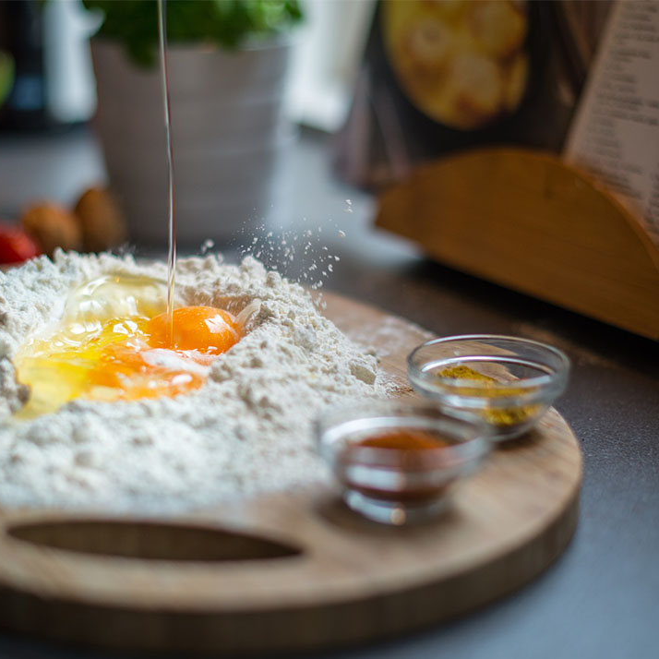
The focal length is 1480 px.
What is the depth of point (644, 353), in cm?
70.4
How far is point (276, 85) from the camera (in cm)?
86.8
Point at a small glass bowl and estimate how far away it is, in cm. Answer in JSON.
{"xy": [398, 467], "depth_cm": 51.9}
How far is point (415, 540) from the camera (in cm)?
52.0
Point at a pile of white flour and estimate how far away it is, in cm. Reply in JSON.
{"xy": [108, 440], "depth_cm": 55.7}
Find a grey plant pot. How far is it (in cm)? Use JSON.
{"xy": [202, 137], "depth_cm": 85.7}
